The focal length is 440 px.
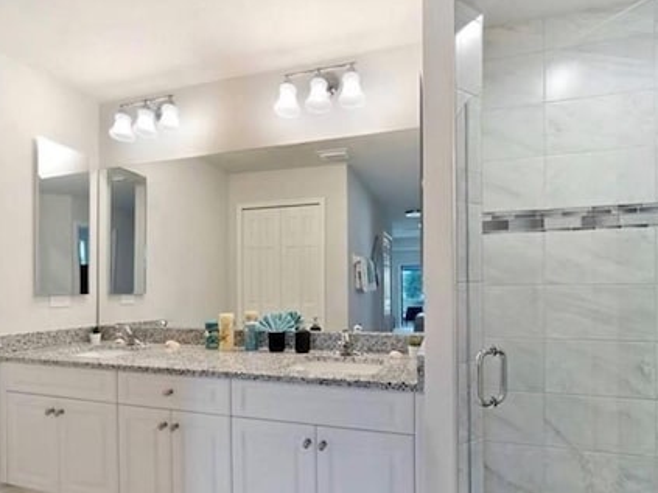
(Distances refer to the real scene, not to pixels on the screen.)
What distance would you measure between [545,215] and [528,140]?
36cm

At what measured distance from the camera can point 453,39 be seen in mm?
1406

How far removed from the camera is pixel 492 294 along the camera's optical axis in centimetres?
200

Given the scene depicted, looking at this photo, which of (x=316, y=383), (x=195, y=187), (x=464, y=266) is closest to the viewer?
(x=464, y=266)

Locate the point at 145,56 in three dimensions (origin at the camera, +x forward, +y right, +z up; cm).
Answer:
(252, -99, 103)

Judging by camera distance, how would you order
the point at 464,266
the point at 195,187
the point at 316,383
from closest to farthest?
the point at 464,266 → the point at 316,383 → the point at 195,187

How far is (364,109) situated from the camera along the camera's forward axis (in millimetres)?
2358

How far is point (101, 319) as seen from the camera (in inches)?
117

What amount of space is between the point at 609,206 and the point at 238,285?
192 centimetres

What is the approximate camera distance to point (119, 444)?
6.77 feet

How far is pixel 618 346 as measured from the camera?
1.80m

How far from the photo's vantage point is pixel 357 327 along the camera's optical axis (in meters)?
2.29

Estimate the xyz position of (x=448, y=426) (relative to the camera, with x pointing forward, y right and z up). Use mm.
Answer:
(1389, 397, -596)

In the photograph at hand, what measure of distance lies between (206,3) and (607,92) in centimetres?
181

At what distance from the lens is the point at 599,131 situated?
1.88m

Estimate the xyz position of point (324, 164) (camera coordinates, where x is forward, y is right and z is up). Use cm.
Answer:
(245, -2, 45)

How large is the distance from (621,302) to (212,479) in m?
1.92

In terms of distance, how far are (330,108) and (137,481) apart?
2078 mm

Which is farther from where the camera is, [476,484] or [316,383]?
[316,383]

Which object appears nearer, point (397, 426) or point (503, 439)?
point (397, 426)

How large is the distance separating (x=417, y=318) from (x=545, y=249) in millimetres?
692

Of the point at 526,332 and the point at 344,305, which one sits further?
the point at 344,305

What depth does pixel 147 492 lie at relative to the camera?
1.99 metres
